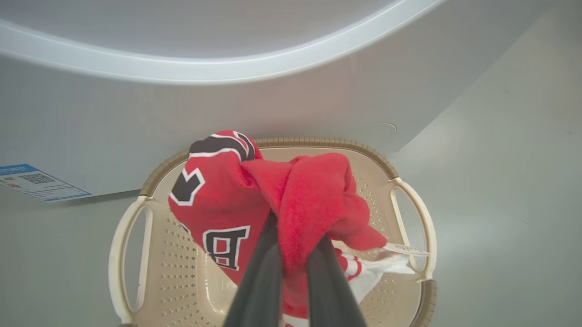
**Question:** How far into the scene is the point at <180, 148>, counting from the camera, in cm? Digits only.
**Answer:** 26.9

